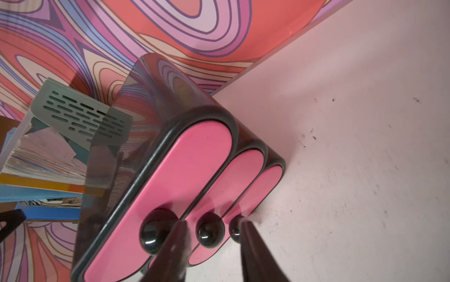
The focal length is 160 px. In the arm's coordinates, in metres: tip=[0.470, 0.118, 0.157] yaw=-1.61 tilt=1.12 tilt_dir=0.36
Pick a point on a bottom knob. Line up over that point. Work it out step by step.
Bottom knob: pixel (234, 229)
Spot straight below the gripper: (293, 234)
Error right in the picture ≈ -0.058 m
Error up in the picture ≈ 0.004 m
Picture right, in the arm's axes = (cos(yaw), sin(yaw)) = (cos(-1.61), sin(-1.61)) = (-0.039, -0.999)
Picture up, in the arm's axes = (-sin(yaw), cos(yaw)) = (0.999, -0.039)
Move = error right × picture right + error up × picture up = -0.058 × (-0.039, -0.999) + 0.004 × (0.999, -0.039) = (0.006, 0.058) m
Goal = tip + move = (0.470, 0.118) + (0.006, 0.058) = (0.476, 0.176) m
Distance to move = √(0.006² + 0.058²) = 0.058 m
Lined up before moving (within 0.02 m)? 0.058 ≥ 0.02, so no
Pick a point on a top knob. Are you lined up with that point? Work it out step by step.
Top knob: pixel (155, 231)
Spot straight below the gripper: (293, 234)
Error right in the picture ≈ -0.049 m
Error up in the picture ≈ 0.000 m
Picture right, in the arm's axes = (cos(yaw), sin(yaw)) = (cos(-1.61), sin(-1.61)) = (-0.039, -0.999)
Picture up, in the arm's axes = (-sin(yaw), cos(yaw)) = (0.999, -0.039)
Move = error right × picture right + error up × picture up = -0.049 × (-0.039, -0.999) + 0.000 × (0.999, -0.039) = (0.002, 0.049) m
Goal = tip + move = (0.470, 0.118) + (0.002, 0.049) = (0.472, 0.167) m
Distance to move = √(0.002² + 0.049²) = 0.049 m
Lined up (within 0.02 m)? 0.049 ≥ 0.02, so no
